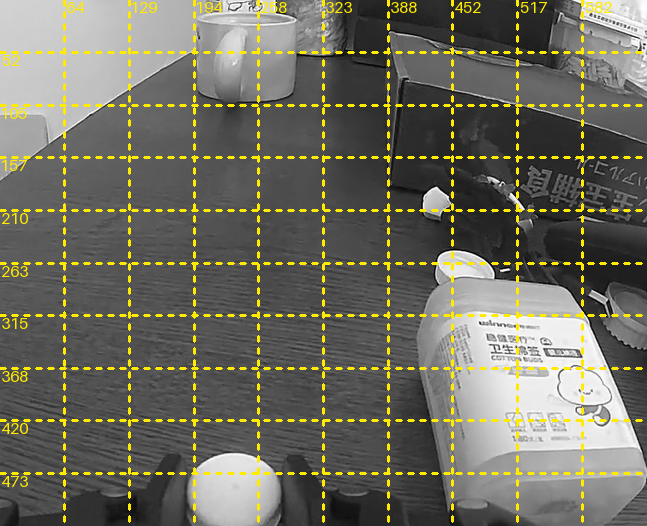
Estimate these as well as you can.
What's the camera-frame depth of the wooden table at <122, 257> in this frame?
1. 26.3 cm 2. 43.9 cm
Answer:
1
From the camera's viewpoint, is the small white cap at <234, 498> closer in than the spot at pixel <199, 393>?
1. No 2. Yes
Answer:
2
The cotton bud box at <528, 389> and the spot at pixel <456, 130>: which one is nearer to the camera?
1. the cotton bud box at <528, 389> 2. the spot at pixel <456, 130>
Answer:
1
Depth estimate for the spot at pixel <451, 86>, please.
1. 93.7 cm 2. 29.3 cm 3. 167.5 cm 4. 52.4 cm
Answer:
4
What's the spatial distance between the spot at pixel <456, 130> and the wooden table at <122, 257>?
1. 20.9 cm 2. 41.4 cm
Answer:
1
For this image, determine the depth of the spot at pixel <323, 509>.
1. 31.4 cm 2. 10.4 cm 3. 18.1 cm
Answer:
2
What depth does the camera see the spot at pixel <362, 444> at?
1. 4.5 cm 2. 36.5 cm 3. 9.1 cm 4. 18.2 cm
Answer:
4
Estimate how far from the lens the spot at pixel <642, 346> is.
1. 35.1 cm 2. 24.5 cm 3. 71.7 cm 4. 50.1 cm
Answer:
2
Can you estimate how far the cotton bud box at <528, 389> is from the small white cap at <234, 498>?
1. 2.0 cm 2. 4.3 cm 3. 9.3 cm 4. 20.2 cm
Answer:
3
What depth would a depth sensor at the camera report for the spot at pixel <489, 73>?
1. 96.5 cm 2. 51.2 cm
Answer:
2
